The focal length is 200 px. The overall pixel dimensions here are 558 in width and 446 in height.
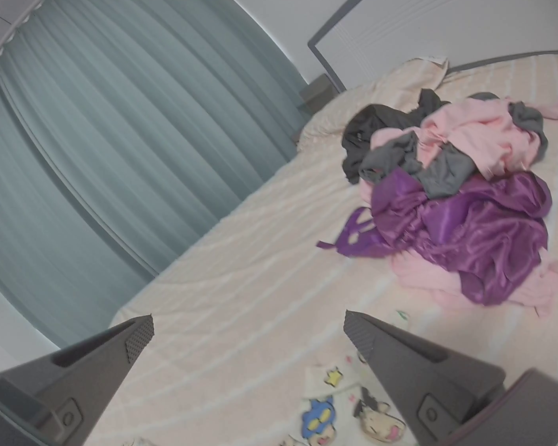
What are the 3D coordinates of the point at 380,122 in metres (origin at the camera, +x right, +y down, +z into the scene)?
(0.238, -0.224, 0.419)

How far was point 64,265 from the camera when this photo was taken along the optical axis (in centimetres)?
99.8

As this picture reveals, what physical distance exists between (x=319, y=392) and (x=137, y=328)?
8.72 inches

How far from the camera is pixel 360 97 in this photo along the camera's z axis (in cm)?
71.7

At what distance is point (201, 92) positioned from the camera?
1075 millimetres

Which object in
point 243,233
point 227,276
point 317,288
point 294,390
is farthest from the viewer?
point 243,233

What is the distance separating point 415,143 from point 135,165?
4.498 feet

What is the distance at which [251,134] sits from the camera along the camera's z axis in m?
1.251

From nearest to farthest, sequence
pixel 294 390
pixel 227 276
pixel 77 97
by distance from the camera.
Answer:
pixel 294 390 → pixel 227 276 → pixel 77 97

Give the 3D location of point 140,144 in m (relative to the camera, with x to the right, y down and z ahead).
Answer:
(-0.847, -0.493, 1.030)

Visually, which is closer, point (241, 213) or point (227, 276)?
point (227, 276)

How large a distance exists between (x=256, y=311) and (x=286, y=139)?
1.287 metres

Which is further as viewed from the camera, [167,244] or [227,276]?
[167,244]

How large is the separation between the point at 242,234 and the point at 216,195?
0.673 m

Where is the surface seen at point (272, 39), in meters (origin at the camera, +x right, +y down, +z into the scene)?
(0.011, -1.287, 1.130)

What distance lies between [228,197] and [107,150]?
0.867m

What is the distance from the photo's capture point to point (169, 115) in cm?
104.7

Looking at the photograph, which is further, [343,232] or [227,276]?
[227,276]

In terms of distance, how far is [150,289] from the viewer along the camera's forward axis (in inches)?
35.67

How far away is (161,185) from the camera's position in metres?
1.139

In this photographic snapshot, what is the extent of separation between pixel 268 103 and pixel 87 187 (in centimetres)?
138.5

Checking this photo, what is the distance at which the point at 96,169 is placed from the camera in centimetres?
96.1

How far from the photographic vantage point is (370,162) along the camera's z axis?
0.342 meters
